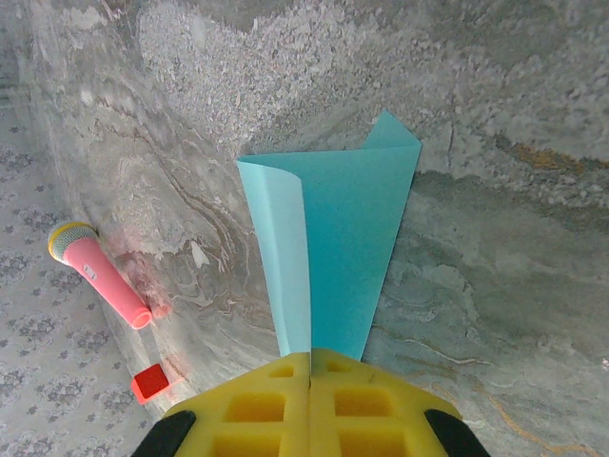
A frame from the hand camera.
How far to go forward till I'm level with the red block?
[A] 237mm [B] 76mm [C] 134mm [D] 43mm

A

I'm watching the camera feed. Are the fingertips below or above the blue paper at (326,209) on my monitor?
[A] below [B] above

A

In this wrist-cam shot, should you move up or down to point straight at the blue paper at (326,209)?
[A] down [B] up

B

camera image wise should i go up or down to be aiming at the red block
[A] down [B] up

A

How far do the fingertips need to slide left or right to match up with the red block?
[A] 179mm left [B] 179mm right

A

